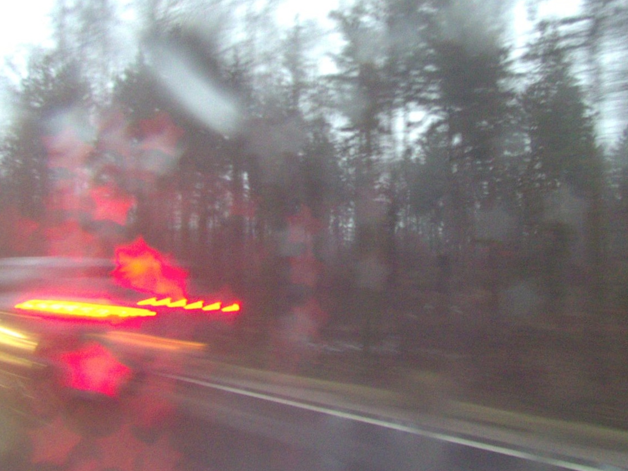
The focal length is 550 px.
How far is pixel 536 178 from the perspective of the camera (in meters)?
13.5

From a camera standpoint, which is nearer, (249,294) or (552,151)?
(249,294)

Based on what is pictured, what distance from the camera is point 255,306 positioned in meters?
4.55

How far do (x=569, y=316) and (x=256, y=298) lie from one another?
734 cm

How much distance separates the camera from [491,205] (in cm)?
1712

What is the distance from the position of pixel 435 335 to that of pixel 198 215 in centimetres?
1702

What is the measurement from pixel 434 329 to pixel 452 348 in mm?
569

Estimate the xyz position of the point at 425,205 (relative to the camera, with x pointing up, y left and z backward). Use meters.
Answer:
(1.19, -4.65, -22.87)

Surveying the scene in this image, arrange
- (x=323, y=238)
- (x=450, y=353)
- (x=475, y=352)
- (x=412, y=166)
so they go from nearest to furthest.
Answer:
(x=450, y=353) < (x=475, y=352) < (x=412, y=166) < (x=323, y=238)

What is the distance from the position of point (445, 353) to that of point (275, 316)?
7.46m

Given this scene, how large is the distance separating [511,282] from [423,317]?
19.3 ft

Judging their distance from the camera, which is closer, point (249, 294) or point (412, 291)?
point (249, 294)

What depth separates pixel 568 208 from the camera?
37.8 ft

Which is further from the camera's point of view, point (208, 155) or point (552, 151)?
point (208, 155)

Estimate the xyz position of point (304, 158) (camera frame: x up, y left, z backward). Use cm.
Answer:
(464, 59, -3478)

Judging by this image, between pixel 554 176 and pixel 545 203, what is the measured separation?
29.7 inches

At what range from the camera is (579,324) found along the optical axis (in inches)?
372

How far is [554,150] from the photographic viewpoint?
12.0m

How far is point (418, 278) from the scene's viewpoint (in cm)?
2274

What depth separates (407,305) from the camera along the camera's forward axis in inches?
484

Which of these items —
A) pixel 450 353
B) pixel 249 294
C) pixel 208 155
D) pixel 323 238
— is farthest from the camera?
pixel 323 238

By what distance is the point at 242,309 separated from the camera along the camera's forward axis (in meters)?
4.49

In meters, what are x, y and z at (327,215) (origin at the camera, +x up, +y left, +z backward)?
(1.21, -0.89, -34.80)
